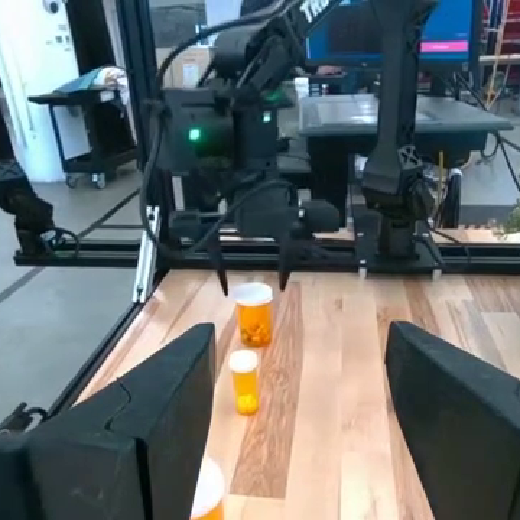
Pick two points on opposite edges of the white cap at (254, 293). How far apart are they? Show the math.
Actual size ≈ 4.6 cm
Opposite edges: (233, 293), (272, 293)
Apparent size = 272 − 233 = 39 px
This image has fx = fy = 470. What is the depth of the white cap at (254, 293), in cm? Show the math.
Distance from the camera = focal length × actual size ÷ apparent size = 470 × 4.6 ÷ 39 = 55.4 cm
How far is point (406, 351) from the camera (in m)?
0.096
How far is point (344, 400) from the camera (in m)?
0.468
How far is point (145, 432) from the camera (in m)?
0.063
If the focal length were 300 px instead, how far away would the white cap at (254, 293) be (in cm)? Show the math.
Distance from the camera = focal length × actual size ÷ apparent size = 300 × 4.6 ÷ 39 = 35.4 cm
